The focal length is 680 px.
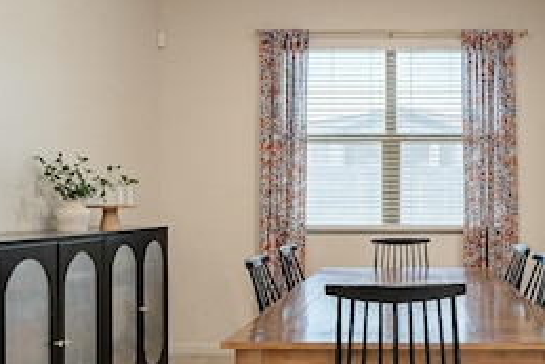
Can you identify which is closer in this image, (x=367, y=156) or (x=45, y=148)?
(x=45, y=148)

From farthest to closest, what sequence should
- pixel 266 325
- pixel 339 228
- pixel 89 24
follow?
pixel 339 228 → pixel 89 24 → pixel 266 325

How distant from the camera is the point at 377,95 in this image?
5225mm

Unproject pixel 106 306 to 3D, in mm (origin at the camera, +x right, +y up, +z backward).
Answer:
(-775, -605, -3437)

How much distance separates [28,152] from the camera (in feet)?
12.0

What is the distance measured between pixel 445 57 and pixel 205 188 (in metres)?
2.12

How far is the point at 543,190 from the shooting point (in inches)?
194

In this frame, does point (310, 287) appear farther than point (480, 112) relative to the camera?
No

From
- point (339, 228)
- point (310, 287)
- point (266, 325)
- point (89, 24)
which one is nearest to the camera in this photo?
point (266, 325)

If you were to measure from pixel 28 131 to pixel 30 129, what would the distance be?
3 centimetres

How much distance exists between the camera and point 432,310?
2525 millimetres

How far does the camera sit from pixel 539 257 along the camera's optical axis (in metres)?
2.93

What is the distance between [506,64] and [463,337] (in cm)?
350

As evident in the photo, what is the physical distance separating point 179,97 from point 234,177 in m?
0.75

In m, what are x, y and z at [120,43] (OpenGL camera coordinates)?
(-0.97, 0.92, -4.83)

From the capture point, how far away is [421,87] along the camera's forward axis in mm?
5165

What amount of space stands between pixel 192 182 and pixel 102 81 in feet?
3.87

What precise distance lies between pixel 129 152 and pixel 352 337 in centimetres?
327

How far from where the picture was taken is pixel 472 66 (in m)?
5.00

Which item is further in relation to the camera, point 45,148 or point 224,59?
point 224,59

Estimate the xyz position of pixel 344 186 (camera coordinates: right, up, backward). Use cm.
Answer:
(57, -4, -524)

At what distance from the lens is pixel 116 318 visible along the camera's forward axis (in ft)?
11.7

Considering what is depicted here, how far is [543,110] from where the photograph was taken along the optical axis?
16.3 ft
